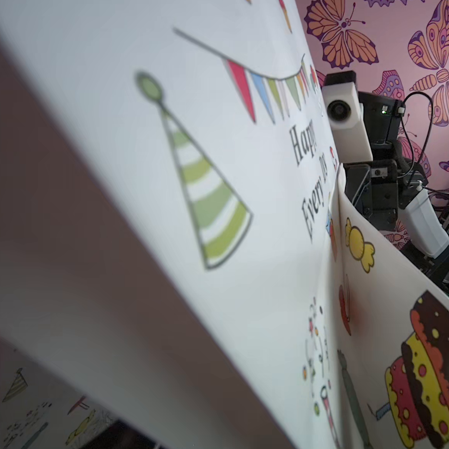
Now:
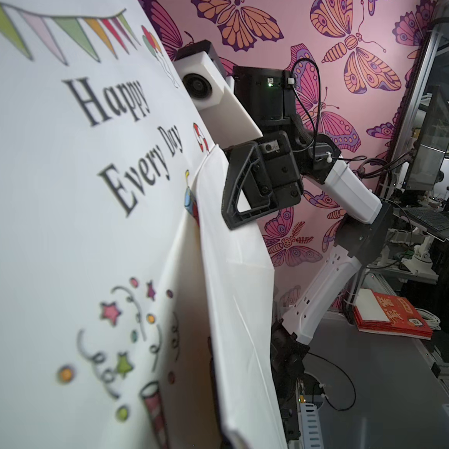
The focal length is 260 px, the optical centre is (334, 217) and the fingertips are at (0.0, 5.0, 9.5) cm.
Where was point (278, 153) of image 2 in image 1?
[384, 179]
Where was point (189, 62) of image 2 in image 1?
[338, 90]
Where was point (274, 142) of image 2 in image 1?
[385, 168]
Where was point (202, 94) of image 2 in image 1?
[340, 117]
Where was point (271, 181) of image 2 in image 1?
[373, 203]
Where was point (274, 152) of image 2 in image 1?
[381, 178]
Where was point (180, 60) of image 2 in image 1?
[327, 86]
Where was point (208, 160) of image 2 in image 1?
[337, 179]
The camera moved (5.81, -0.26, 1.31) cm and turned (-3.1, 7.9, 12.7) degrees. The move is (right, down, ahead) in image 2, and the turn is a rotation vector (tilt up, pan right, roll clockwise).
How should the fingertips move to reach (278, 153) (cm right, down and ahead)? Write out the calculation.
Same point in image 1: (384, 179)
Lens distortion: small
Corrected for the turn = (384, 179) rotated by (3.1, -7.9, -12.7) degrees = (337, 159)
Shift in x = 337 - 278 = 59 px
Pixels from centre = 337 - 334 = 3 px
Depth = (focal length · move right - pixels from centre · move ahead) / shift = (260 · 5.81 - 3 · 1.31) / 59 = (1510.6 - 3.93) / 59 = 1506.67 / 59 = 25.5 cm
Right of the camera ≈ -5.5 cm
Down from the camera ≈ -5.9 cm
Offset = (right, down, depth) - fingertips = (-5.5, -5.9, 25.5) - (0.0, 5.0, 9.5) = (-5.5, -10.9, 16.0) cm
Between the fingers? no
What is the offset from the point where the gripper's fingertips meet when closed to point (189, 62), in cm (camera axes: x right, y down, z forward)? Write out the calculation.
Same point in image 1: (338, 90)
Lens distortion: small
Corrected for the turn = (338, 90) rotated by (3.1, -7.9, -12.7) degrees = (271, 76)
Shift in x = 271 - 189 = 82 px
Pixels from centre = 271 - 334 = -63 px
Depth = (focal length · move right - pixels from centre · move ahead) / shift = (260 · 5.81 - (-63) · 1.31) / 82 = (1510.6 - (-82.53)) / 82 = 1593.13 / 82 = 19.4 cm
Right of the camera ≈ -10.8 cm
Down from the camera ≈ -10.9 cm
Offset = (right, down, depth) - fingertips = (-10.8, -10.9, 19.4) - (0.0, 5.0, 9.5) = (-10.8, -15.9, 9.9) cm
Between the fingers? no
